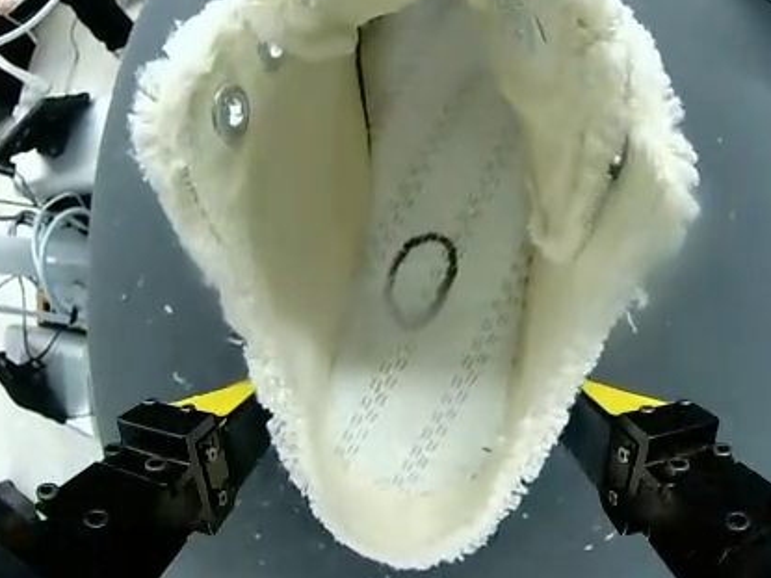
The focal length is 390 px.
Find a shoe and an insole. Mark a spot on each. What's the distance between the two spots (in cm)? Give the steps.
Shoe: pixel (430, 183), depth ≈ 14.4 cm
Insole: pixel (433, 318), depth ≈ 13.7 cm
Difference across the image ≈ 4.9 cm
Depth difference = 14.4 − 13.7 = 0.7 cm
Distance = √(difference across the image² + depth difference²) = √(4.9² + 0.7²) = 4.9 cm
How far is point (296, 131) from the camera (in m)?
0.086
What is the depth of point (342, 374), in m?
0.135
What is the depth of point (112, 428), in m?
0.142
